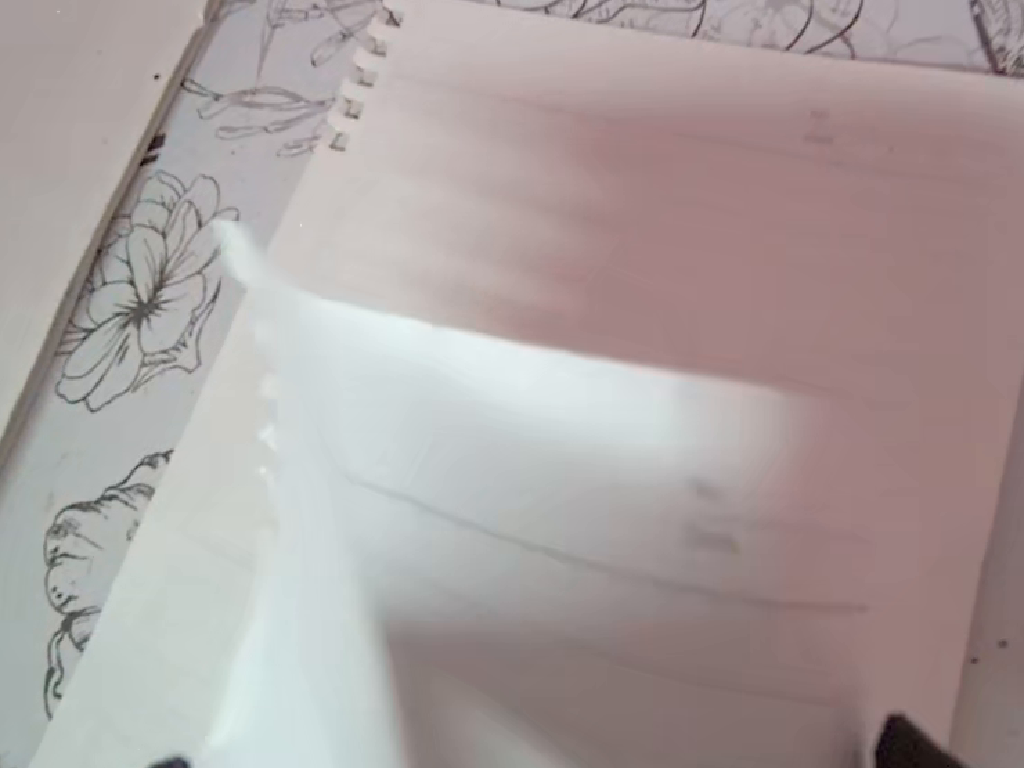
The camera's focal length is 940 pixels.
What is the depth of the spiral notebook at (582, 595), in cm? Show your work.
Real size: about 18.0 cm
Edges: (152, 506), (959, 674)
Size in pixels = sqrt((959 - 152)^2 + (674 - 506)^2) = 824 px
Depth = focal length * real size / size in pixels = 940 * 18.0 / 824 = 20.5 cm
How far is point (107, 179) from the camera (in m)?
0.272
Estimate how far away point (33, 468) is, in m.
0.241
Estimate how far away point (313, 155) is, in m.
0.255
